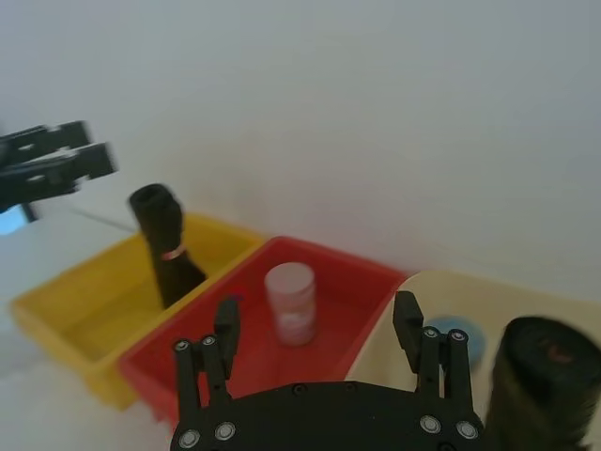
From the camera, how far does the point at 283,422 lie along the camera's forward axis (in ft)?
0.33

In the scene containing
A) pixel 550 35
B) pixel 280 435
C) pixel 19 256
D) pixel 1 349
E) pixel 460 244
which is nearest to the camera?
pixel 280 435

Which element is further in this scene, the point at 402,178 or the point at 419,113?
the point at 402,178

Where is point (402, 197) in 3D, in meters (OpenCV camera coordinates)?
(0.104, -0.028, 0.378)

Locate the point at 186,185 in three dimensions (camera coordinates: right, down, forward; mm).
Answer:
(-168, -59, 541)

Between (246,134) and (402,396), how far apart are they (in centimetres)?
38.2

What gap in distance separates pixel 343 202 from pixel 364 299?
115 millimetres

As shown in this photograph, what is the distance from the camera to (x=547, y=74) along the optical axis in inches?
10.70

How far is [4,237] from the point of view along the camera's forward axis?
67.1 cm

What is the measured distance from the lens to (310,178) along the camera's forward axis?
0.42 m

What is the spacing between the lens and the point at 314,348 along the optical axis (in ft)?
1.31

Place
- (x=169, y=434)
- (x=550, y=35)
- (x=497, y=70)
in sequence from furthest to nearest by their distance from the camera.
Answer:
(x=169, y=434), (x=497, y=70), (x=550, y=35)

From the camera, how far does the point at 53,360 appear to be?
413 millimetres

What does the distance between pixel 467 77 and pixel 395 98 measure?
61mm

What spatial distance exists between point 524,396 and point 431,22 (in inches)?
10.74

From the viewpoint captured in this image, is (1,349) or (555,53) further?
(1,349)

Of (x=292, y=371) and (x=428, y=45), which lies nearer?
(x=428, y=45)

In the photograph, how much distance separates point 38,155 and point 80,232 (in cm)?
46.5

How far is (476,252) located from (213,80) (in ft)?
1.13

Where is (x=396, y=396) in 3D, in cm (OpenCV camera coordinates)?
(2.8, 5.0, 10.7)

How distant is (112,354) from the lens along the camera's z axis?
322 mm

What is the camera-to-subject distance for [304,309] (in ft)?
1.24

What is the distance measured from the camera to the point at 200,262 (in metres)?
0.54
